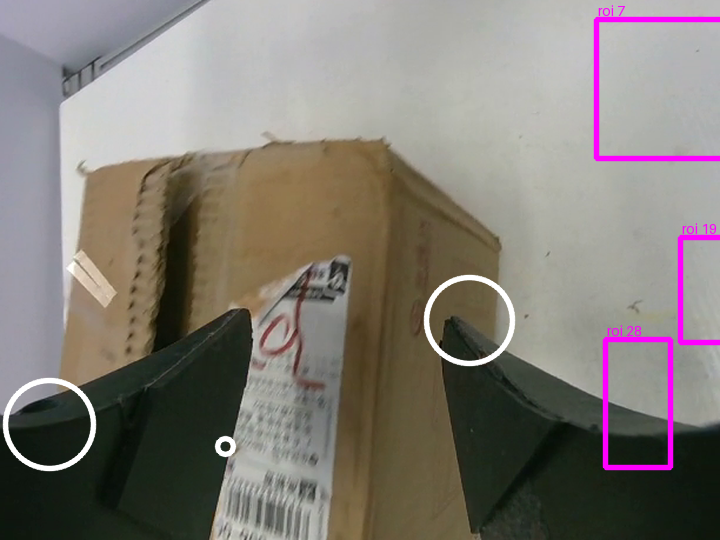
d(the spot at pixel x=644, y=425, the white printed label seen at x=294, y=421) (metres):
0.124
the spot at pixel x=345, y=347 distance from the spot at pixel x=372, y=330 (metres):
0.012
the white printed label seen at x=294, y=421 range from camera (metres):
0.165
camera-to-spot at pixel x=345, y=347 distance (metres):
0.159
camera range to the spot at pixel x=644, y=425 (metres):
0.065
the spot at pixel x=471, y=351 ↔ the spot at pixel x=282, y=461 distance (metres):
0.093
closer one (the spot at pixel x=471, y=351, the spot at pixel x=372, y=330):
spot at pixel x=471, y=351
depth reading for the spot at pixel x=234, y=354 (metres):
0.133
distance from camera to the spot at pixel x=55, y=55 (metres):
0.631
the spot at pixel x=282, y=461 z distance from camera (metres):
0.166
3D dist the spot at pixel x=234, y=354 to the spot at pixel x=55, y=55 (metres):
0.705
